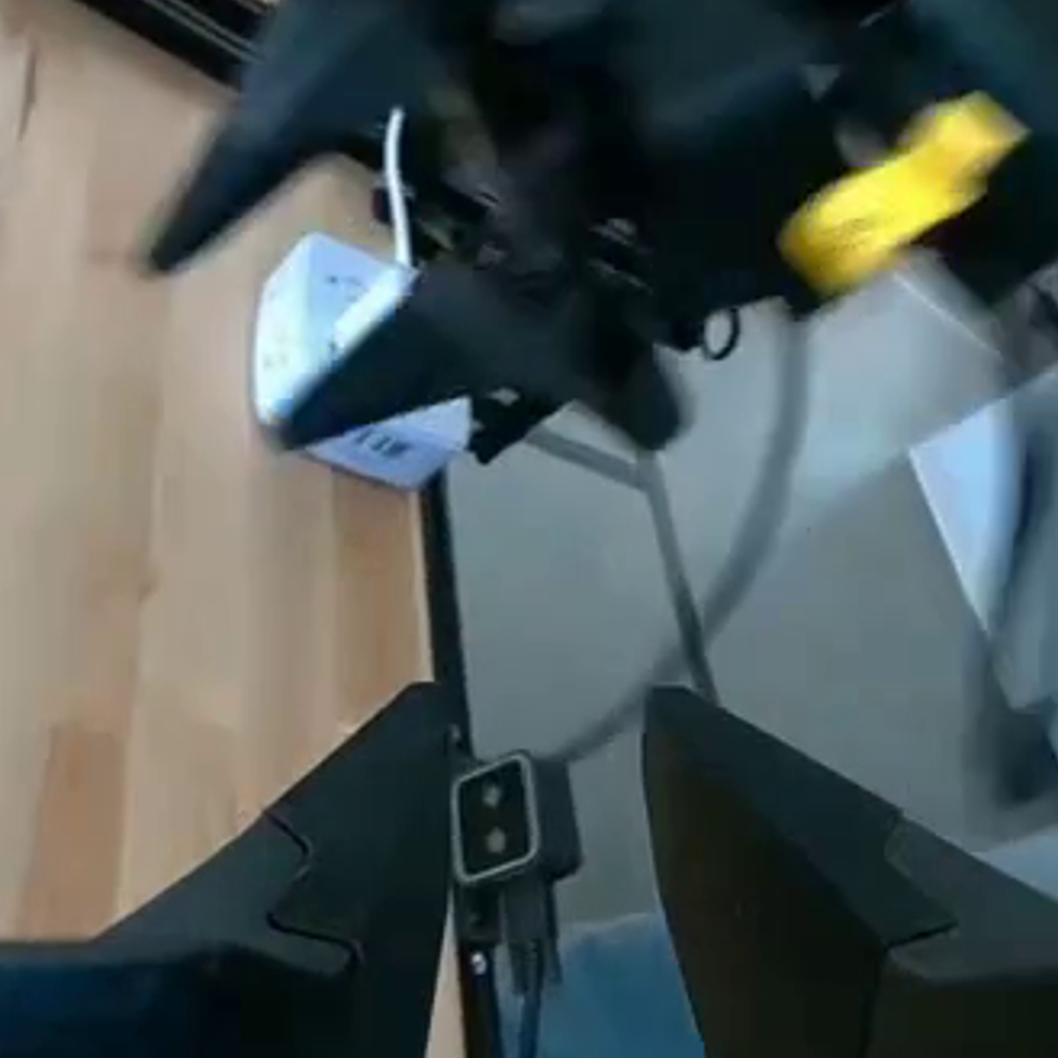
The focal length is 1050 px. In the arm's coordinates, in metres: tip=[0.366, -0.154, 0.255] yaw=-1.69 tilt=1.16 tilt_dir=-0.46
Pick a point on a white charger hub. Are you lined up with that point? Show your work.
White charger hub: pixel (336, 287)
Going straight down, the gripper lands: left of the picture
Error right in the picture ≈ 0.074 m
Error up in the picture ≈ 0.363 m
Picture right, in the arm's axes = (cos(yaw), sin(yaw)) = (cos(-1.69), sin(-1.69)) = (-0.119, -0.993)
Picture up, in the arm's axes = (-sin(yaw), cos(yaw)) = (0.993, -0.119)
Move = error right × picture right + error up × picture up = 0.074 × (-0.119, -0.993) + 0.363 × (0.993, -0.119) = (0.352, -0.117) m
New position = tip + move = (0.366, -0.154) + (0.352, -0.117) = (0.718, -0.271) m
Length of the move = √(0.352² + (-0.117)²) = 0.371 m
Lined up (within 0.02 m)? 0.371 ≥ 0.02, so no
